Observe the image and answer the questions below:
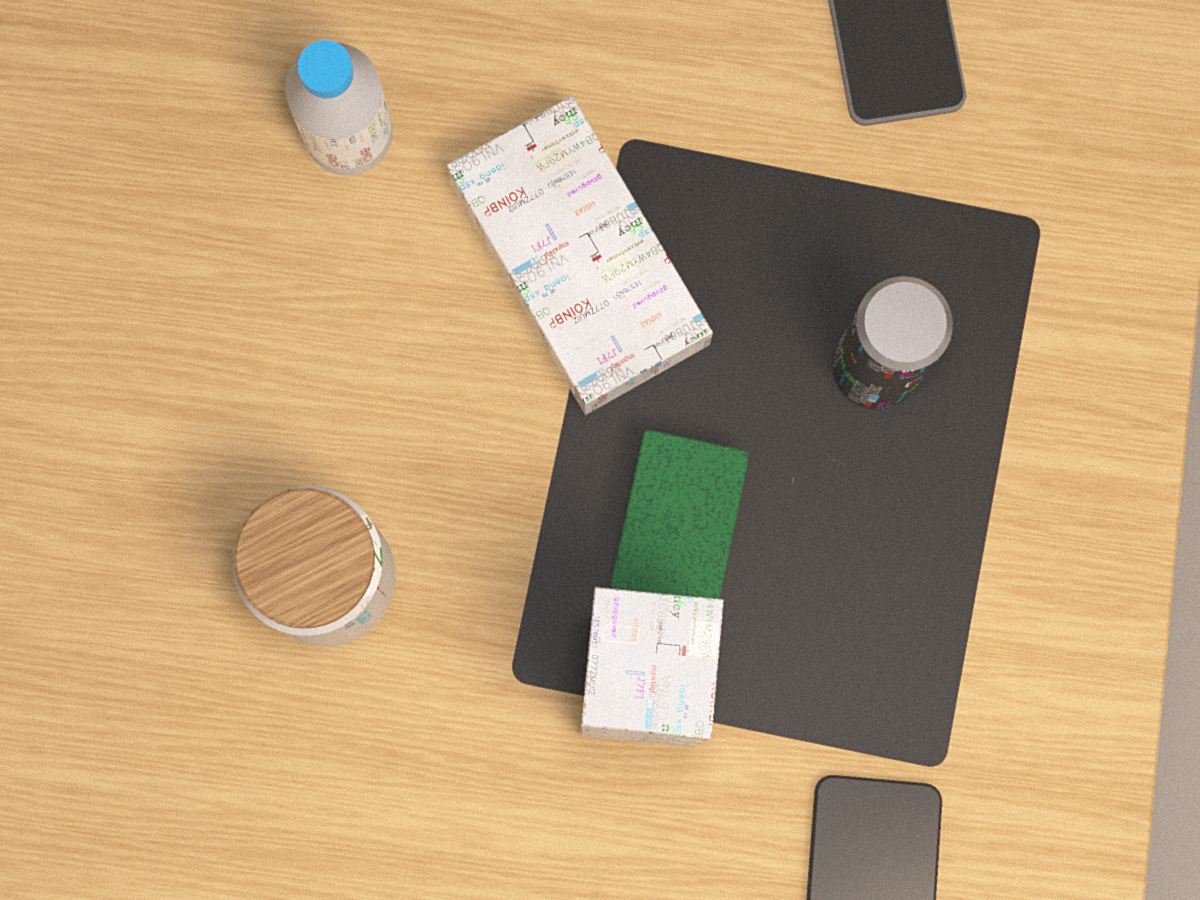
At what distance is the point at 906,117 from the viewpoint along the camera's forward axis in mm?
1405

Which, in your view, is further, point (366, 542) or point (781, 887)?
point (781, 887)

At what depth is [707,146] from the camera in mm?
1409

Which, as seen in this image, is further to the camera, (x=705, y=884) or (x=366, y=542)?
(x=705, y=884)

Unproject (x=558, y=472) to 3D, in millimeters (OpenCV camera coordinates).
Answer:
(-25, 14, 1377)

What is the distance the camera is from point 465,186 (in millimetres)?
1363

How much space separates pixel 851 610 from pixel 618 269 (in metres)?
0.246

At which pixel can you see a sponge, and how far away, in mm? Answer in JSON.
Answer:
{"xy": [680, 517], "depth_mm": 1339}

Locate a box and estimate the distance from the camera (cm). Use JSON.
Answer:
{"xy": [652, 667], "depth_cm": 116.8}

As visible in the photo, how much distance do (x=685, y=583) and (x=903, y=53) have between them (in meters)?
0.358

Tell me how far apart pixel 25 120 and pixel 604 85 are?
1.171ft

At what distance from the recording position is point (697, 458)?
134.4 centimetres

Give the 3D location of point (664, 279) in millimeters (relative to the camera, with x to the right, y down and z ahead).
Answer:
(38, -101, 1355)

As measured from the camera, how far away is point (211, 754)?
4.431 ft

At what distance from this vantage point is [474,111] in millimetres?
1411

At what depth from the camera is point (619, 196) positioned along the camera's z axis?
136.3 centimetres

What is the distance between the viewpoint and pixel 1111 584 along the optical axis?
1369mm

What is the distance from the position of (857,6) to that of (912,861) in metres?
0.520
